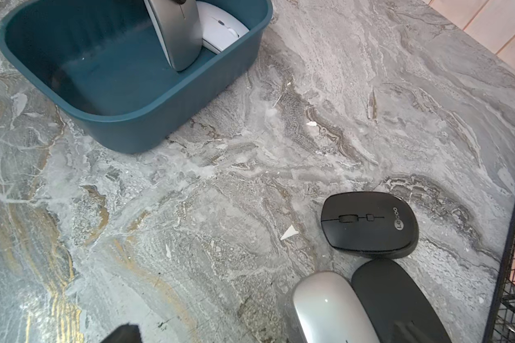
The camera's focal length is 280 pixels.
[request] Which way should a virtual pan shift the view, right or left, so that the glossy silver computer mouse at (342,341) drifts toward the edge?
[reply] left
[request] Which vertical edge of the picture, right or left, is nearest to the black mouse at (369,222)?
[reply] right
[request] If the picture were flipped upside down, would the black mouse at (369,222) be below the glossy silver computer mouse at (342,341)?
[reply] yes
